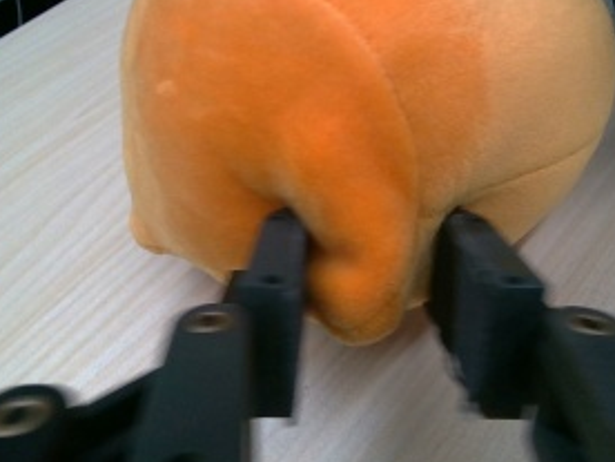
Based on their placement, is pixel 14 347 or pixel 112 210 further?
pixel 112 210

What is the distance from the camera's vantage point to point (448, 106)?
0.314 feet

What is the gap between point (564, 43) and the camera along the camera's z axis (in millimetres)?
100

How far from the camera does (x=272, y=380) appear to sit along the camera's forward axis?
0.08 meters

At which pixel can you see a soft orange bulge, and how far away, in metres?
[362, 246], 0.087 metres

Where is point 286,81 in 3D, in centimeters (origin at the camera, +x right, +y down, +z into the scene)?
(-0.4, -2.6, 8.3)

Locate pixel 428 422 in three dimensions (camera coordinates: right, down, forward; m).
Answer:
(0.032, 0.051, 0.127)

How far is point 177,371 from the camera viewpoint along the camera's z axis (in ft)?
0.20

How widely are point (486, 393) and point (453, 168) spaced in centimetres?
3.9

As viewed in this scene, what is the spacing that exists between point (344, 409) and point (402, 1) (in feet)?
0.34

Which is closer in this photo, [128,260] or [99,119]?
[128,260]

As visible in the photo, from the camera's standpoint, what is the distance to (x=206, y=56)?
87mm

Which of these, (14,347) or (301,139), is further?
(14,347)

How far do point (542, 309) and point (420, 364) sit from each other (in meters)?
0.07

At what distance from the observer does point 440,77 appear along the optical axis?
0.09m

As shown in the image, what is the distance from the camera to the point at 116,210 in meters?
0.21

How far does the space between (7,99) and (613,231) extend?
33.4 cm

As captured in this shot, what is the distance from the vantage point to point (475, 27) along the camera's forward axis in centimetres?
9.3
